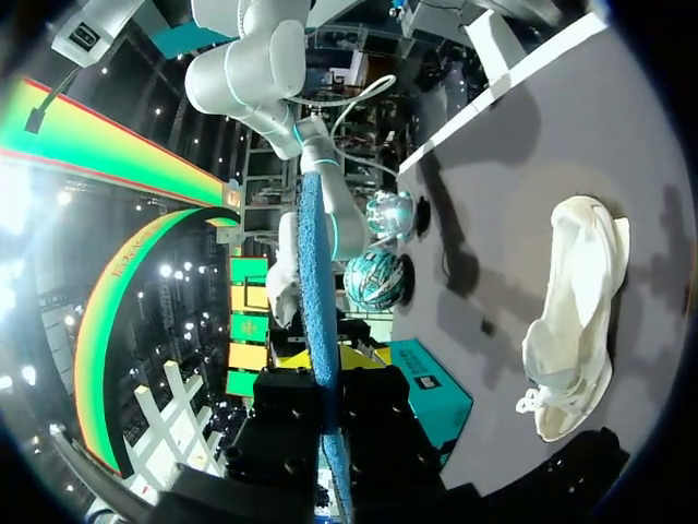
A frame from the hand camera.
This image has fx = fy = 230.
Measured from the camera, the point at (239, 404) is 6.0 m away.
Taking depth into account, the point at (239, 404) and the point at (204, 150) are 8.0 m apart.
Comparing the point at (204, 150) with the point at (484, 370), the nearer to the camera is the point at (484, 370).
The Euclidean distance from the point at (505, 377) to the point at (221, 140) measures 7.6 m.
The camera's distance to the point at (221, 140) comes out to 5.6 m.
